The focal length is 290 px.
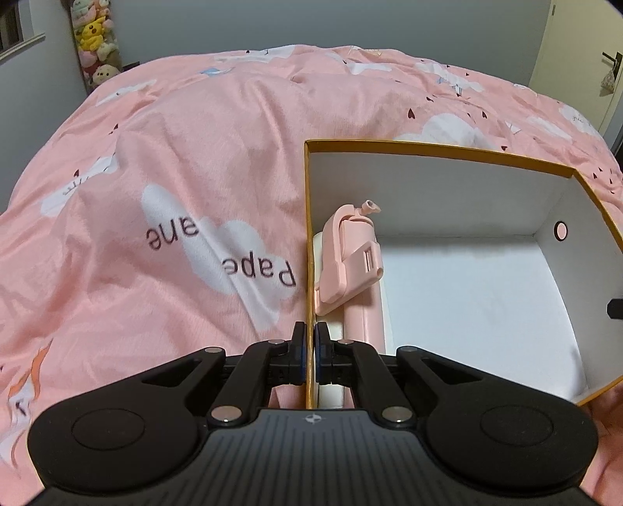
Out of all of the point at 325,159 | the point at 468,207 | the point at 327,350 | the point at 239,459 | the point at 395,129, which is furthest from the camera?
the point at 395,129

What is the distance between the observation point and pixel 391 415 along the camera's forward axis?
0.058 meters

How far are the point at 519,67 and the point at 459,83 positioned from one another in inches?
73.62

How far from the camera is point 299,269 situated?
25.7 cm

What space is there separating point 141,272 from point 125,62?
1.950 metres

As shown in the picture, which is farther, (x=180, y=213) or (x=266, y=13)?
(x=266, y=13)

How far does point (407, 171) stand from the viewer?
0.228 m

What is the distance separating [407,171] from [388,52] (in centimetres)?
69.5

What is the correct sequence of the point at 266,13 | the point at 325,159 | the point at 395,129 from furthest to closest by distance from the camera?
1. the point at 266,13
2. the point at 395,129
3. the point at 325,159

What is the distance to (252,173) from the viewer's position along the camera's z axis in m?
0.268

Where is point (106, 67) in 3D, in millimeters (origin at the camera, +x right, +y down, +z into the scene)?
(-1239, -1150, 1106)

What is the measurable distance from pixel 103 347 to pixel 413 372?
191mm

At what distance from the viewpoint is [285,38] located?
137.6 centimetres

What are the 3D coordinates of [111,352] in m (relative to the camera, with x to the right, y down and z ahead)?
(-0.132, 0.061, 0.150)

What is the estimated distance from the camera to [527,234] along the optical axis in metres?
0.287

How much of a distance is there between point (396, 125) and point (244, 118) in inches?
7.16

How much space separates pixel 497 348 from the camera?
22.5 cm

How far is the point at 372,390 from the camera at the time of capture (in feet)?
0.228

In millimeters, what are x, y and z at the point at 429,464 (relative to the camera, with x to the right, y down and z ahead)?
(22, 39, 42)

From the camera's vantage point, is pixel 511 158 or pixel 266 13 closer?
pixel 511 158

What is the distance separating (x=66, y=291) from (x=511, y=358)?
0.422m

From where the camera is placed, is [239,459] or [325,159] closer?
[239,459]

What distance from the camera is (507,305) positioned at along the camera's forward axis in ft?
0.814
